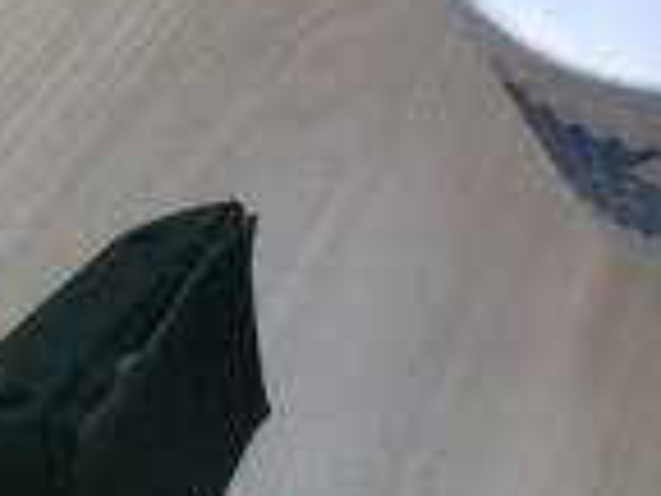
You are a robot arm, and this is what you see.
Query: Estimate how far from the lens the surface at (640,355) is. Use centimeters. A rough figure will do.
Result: About 21cm.
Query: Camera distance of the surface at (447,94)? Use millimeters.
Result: About 253mm.
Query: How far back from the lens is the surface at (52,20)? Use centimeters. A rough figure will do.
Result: About 28cm.
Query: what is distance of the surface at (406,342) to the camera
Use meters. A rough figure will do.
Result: About 0.22m.
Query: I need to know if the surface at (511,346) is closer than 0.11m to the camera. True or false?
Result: False.
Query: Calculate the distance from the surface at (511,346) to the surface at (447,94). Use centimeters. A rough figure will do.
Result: About 7cm.
